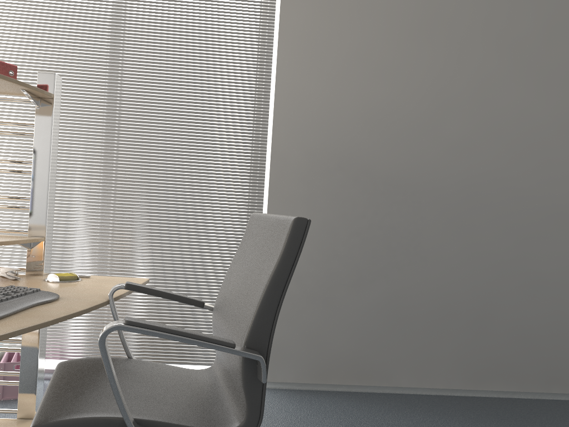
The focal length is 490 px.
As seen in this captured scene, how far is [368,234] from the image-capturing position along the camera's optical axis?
9.80 feet

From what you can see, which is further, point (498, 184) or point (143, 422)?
point (498, 184)

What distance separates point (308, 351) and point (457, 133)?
161 cm

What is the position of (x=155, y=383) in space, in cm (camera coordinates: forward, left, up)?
(146, 38, -50)

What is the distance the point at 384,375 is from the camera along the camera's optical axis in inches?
118

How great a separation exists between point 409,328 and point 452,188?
896 mm

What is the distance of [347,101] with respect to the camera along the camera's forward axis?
117 inches

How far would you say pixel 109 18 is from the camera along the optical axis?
2939 mm

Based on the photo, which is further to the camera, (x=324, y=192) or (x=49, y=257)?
(x=324, y=192)

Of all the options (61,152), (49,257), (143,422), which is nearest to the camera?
(143,422)

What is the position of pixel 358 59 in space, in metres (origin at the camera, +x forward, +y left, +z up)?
(2.97, -0.45, 0.93)

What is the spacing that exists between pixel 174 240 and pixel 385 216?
1.29 metres

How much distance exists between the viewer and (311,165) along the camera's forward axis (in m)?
2.96

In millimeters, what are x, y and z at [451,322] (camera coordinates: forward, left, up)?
(3029, -1026, -671)

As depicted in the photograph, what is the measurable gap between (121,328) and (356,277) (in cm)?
204

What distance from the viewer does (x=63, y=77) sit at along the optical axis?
293cm

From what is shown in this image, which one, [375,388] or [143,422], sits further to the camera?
[375,388]

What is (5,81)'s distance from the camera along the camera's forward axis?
5.79ft

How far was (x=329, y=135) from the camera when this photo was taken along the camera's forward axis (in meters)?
2.97

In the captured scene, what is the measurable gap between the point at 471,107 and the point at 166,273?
2119mm

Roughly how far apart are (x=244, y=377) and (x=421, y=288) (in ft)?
6.53

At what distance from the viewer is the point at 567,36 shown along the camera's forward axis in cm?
306

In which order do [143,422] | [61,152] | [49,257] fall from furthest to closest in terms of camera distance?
[61,152], [49,257], [143,422]
